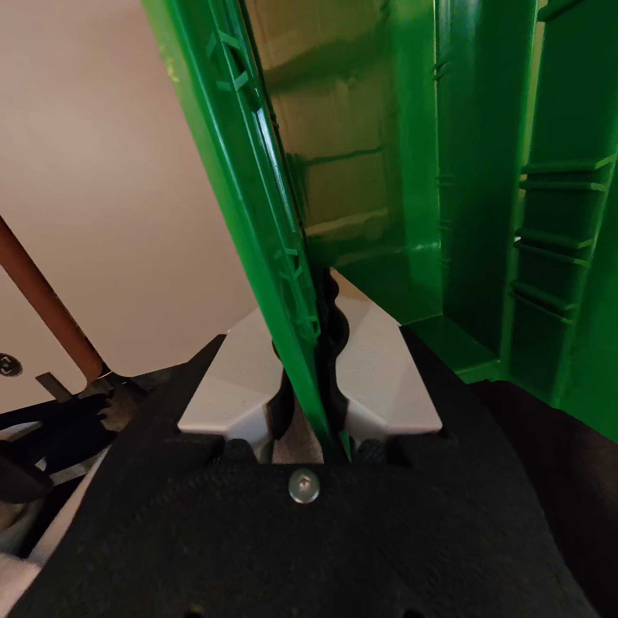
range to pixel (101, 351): 331 mm
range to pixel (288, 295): 78 mm
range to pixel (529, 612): 37 mm
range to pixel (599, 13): 78 mm
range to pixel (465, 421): 66 mm
